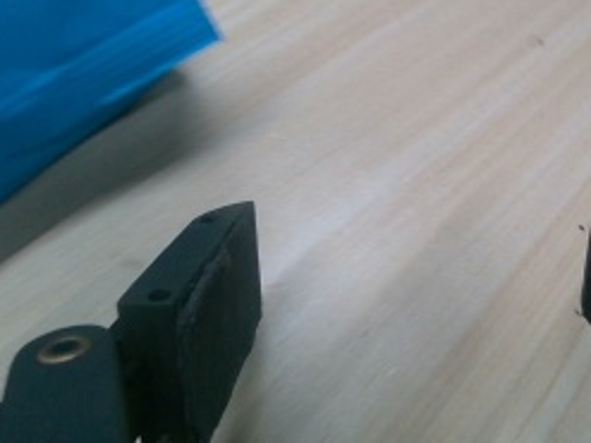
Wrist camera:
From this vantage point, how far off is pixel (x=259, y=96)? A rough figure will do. 15 centimetres
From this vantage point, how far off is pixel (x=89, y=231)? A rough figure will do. 13 centimetres
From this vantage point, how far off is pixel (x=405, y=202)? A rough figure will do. 14 centimetres
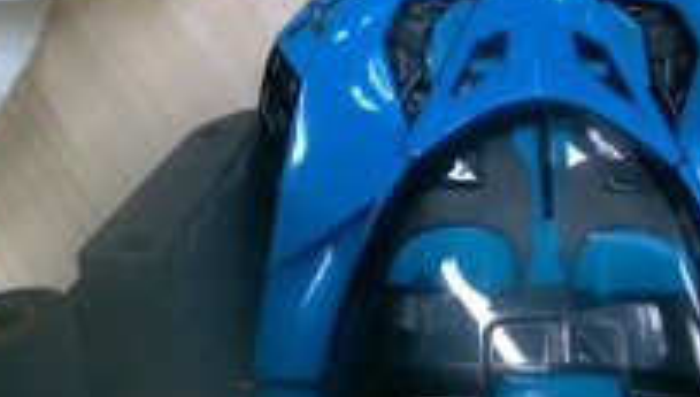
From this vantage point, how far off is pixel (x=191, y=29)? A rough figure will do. 12 centimetres
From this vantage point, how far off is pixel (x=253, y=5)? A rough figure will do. 12 centimetres
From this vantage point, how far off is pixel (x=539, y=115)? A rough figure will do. 7 centimetres
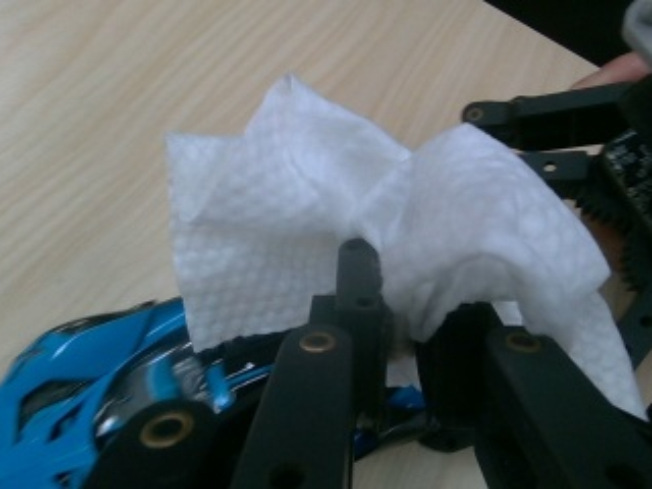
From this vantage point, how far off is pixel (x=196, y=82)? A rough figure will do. 21 centimetres
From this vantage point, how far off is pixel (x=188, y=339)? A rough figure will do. 13 centimetres
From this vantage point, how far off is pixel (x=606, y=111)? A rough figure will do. 14 centimetres
